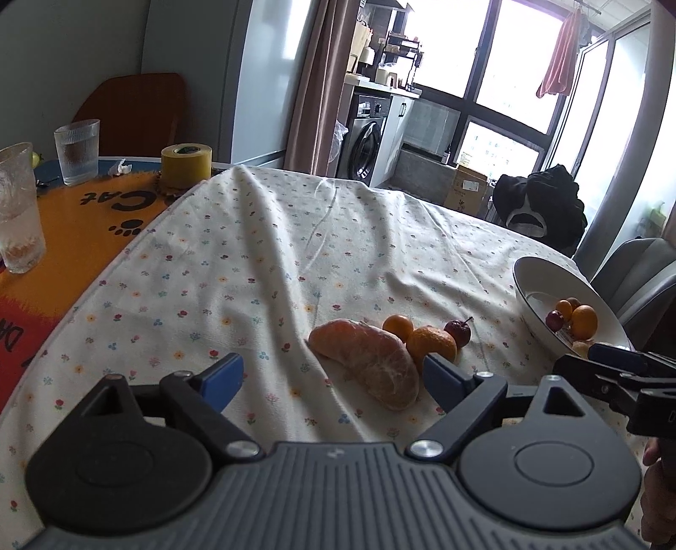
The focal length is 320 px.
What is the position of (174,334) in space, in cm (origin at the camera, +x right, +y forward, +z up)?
(-11.8, 20.8, -3.9)

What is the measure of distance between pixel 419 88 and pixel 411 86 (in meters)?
0.090

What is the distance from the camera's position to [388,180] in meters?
2.712

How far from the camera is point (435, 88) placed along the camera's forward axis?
2.311m

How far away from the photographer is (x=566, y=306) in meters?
0.315

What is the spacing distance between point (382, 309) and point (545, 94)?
228.5 cm

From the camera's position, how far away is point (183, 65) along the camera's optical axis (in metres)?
0.752

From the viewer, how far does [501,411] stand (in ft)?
0.271

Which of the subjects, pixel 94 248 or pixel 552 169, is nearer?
pixel 94 248

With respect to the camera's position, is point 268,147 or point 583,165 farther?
point 583,165

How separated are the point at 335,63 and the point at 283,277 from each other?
1.133 meters

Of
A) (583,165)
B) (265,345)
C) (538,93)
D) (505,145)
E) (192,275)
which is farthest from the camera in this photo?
(505,145)

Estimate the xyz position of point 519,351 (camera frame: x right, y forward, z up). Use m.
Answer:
(0.187, 0.273, -0.070)

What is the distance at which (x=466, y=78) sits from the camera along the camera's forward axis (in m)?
2.134

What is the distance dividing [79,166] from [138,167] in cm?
11.2

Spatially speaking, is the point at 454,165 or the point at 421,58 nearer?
the point at 421,58

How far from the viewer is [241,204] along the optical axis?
0.378m

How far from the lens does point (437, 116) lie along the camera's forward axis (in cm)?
241.8

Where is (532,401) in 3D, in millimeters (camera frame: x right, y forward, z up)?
(56, 72, -34)

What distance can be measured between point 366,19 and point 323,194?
8.742ft

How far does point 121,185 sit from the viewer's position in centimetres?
38.2

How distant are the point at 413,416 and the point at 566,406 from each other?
14.2cm

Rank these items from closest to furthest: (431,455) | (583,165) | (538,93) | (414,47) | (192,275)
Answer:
(431,455), (192,275), (583,165), (538,93), (414,47)
